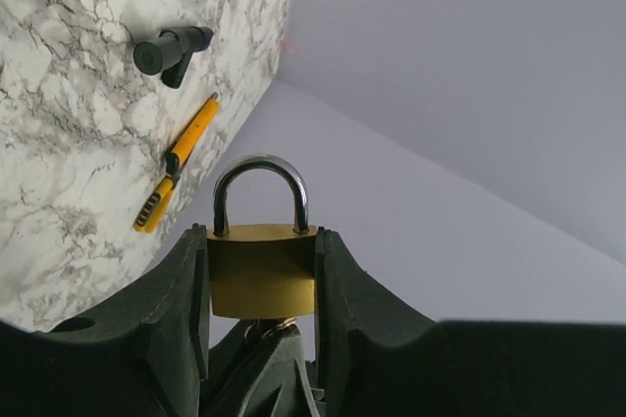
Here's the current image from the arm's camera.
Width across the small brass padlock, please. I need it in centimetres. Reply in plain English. Close to 3.4 cm.
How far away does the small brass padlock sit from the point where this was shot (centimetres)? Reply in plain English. About 13.9 cm from the camera.
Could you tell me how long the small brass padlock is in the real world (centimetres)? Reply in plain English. Looks like 5.4 cm.
